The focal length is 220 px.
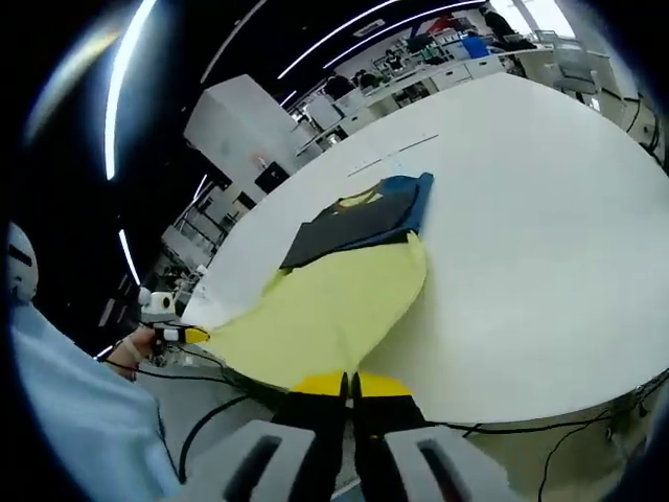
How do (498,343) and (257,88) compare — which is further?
(257,88)

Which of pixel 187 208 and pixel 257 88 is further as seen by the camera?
pixel 187 208

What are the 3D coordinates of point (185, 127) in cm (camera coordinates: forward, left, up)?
(218.9, 248.3, 219.7)

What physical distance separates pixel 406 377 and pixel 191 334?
36.2 centimetres

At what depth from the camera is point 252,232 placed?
1.061m

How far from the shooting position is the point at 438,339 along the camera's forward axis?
189mm

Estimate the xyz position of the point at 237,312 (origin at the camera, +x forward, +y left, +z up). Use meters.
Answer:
(0.547, 0.297, -0.119)

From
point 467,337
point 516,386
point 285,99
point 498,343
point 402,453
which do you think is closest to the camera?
point 402,453

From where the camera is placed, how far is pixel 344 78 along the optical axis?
296.5cm

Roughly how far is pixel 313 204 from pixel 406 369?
0.589 metres

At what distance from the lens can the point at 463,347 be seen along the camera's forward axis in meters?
0.168

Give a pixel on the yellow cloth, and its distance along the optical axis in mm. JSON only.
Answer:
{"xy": [346, 309], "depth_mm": 248}

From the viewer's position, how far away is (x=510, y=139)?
0.268m

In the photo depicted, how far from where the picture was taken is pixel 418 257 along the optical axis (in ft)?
0.822

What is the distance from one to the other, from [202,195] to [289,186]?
5399mm

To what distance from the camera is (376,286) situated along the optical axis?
0.819 feet

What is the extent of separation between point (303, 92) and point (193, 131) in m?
3.718

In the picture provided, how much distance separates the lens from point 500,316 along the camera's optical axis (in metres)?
0.160
